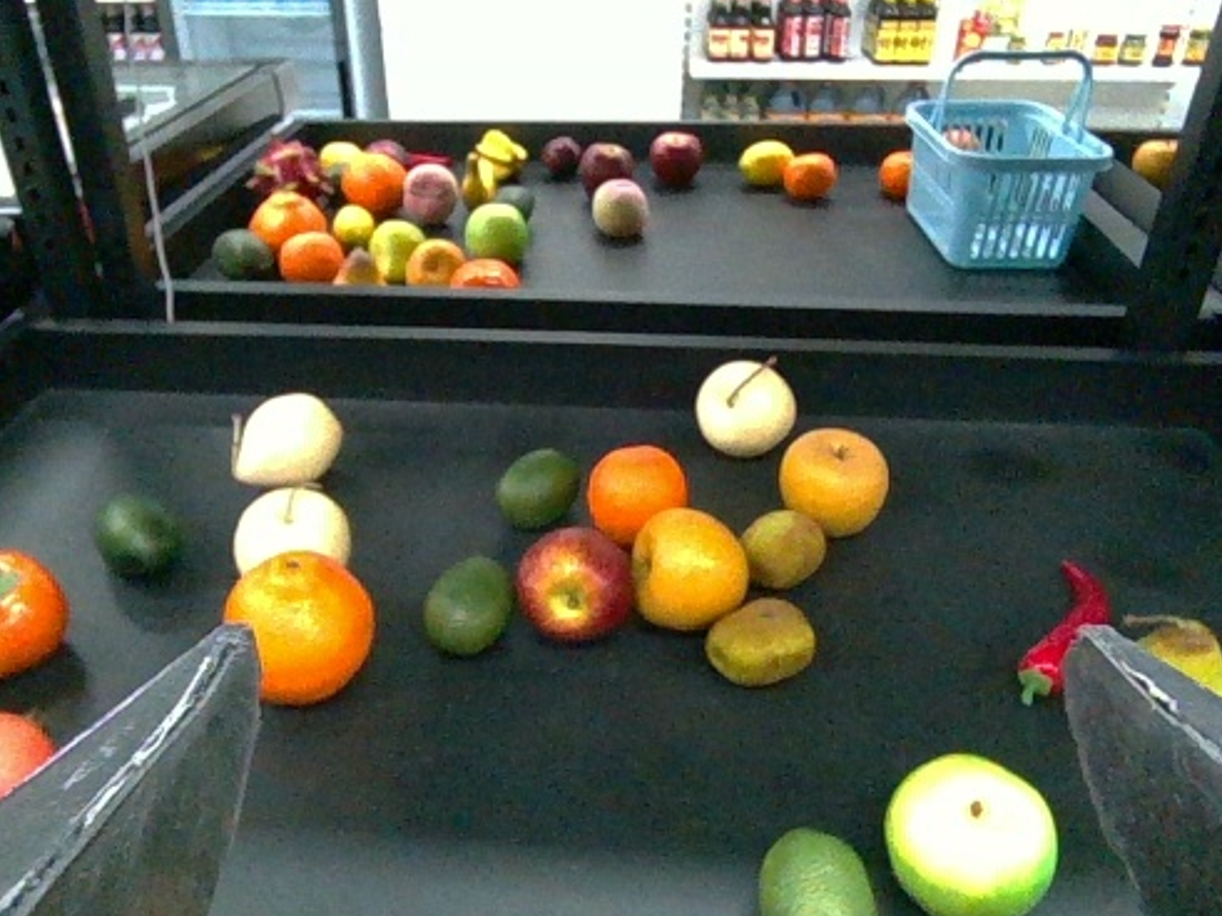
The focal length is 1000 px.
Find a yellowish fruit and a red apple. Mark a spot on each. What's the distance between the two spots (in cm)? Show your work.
Yellowish fruit: pixel (690, 563), depth ≈ 68.6 cm
Red apple: pixel (573, 586), depth ≈ 68.9 cm
Offset across the image ≈ 8.2 cm
Depth offset = 68.9 − 68.6 = 0.3 cm
Straight-line distance = √(offset across the image² + depth offset²) = √(8.2² + 0.3²) = 8.2 cm
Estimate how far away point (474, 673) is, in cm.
67.5
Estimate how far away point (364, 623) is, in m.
0.648
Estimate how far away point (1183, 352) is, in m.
0.954
